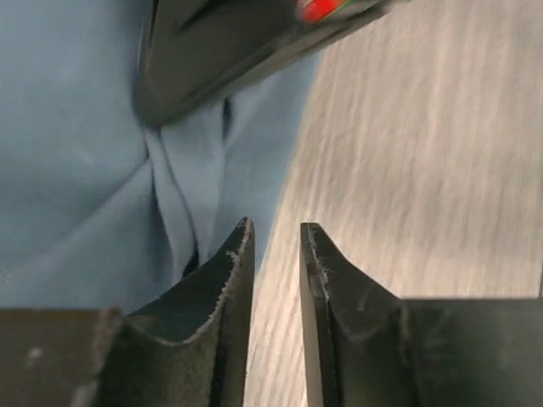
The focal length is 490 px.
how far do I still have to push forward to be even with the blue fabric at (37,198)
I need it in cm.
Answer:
About 1.3 cm.
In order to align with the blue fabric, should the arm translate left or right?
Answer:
Left.
